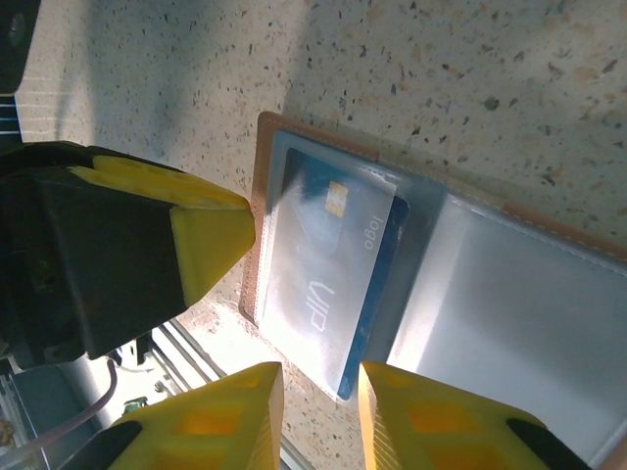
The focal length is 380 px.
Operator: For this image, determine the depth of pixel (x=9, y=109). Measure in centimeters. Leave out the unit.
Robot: 49.9
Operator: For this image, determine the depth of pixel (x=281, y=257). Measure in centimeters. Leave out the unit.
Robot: 15.9
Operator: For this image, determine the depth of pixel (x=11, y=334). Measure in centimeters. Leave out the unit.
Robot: 11.7
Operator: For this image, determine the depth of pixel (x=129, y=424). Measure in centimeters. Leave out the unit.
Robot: 6.2
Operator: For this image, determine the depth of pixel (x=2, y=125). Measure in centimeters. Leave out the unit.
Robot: 52.7
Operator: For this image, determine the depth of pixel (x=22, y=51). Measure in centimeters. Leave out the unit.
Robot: 12.8
